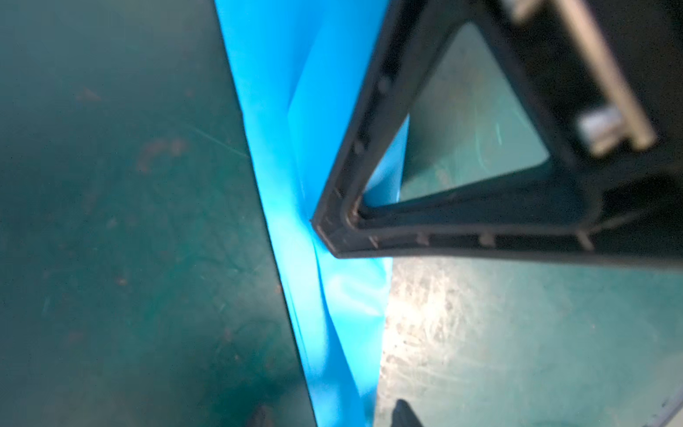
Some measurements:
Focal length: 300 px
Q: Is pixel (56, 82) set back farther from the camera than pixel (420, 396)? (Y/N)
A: N
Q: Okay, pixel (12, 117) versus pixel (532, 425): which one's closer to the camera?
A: pixel (12, 117)
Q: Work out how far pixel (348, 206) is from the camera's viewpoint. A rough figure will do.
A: 3 in
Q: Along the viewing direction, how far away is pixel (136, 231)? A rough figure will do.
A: 3 in
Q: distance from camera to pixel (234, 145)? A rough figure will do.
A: 4 in
